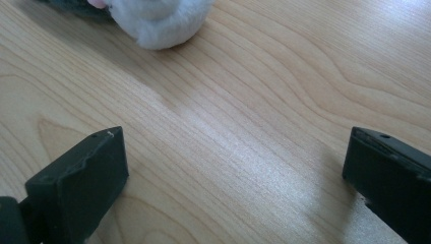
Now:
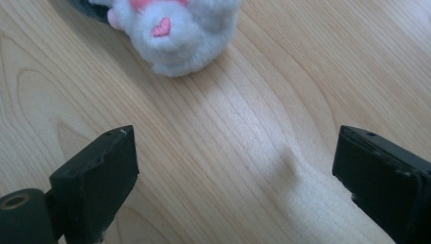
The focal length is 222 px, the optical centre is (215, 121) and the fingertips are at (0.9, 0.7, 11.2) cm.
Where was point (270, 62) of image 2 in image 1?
[256, 28]
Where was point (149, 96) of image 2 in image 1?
[138, 77]
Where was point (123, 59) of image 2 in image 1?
[107, 50]
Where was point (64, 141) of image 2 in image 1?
[46, 137]
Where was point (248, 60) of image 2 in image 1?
[234, 30]
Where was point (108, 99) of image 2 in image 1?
[94, 87]
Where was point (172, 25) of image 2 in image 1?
out of view
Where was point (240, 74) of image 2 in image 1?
[229, 43]
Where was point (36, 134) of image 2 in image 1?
[11, 135]
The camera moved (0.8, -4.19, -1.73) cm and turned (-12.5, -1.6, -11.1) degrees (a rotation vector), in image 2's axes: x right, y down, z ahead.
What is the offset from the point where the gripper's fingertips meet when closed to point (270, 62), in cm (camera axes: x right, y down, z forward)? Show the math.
Same point in image 1: (256, 28)
Lens distortion: small
With the camera's turn undone = (256, 28) rotated by (12.5, 1.6, 11.1) degrees = (292, -24)
Shift in y = -24 − 62 = -86 px
Pixels from centre = -24 − 121 = -145 px
Depth = (focal length × move down − pixels from centre × move ahead) / shift = (222 × (-4.19) − (-145) × (-1.73)) / (-86) = (-930.18 − 250.85) / (-86) = -1181.03 / (-86) = 13.7 cm
Right of the camera = (x − centre x) × depth / focal length = (270 − 215) × 13.7 / 222 = 3.4 cm
Down from the camera = (y − centre y) × depth / focal length = (62 − 121) × 13.7 / 222 = -3.6 cm
Offset = (right, down, depth) − fingertips = (3.4, -3.6, 13.7) − (0.9, 0.7, 11.2) = (2.5, -4.3, 2.5) cm
Is that point where the fingertips would close? no
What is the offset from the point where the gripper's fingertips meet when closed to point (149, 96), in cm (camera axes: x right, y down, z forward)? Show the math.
Same point in image 1: (138, 77)
Lens distortion: small
With the camera's turn undone = (138, 77) rotated by (12.5, 1.6, 11.1) degrees = (155, 10)
Shift in y = 10 − 96 = -86 px
Pixels from centre = 10 − 121 = -111 px
Depth = (focal length × move down − pixels from centre × move ahead) / shift = (222 × (-4.19) − (-111) × (-1.73)) / (-86) = (-930.18 − 192.03) / (-86) = -1122.21 / (-86) = 13.0 cm
Right of the camera = (x − centre x) × depth / focal length = (149 − 215) × 13.0 / 222 = -3.9 cm
Down from the camera = (y − centre y) × depth / focal length = (96 − 121) × 13.0 / 222 = -1.5 cm
Offset = (right, down, depth) − fingertips = (-3.9, -1.5, 13.0) − (0.9, 0.7, 11.2) = (-4.8, -2.2, 1.8) cm
Is that point where the fingertips would close? no
